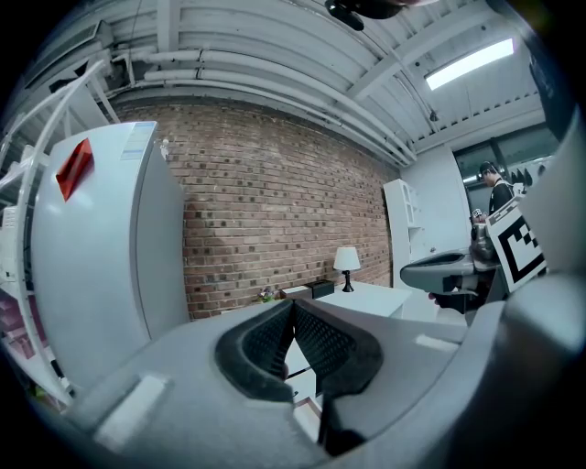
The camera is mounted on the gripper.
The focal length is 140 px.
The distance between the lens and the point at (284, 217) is 42 in.
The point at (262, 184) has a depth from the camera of 40 in.
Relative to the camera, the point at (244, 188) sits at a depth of 37 in.
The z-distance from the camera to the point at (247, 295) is 35 in.
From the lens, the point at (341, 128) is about 59 in away.
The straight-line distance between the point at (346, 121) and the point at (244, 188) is 59 in.
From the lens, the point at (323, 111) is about 47 in away.
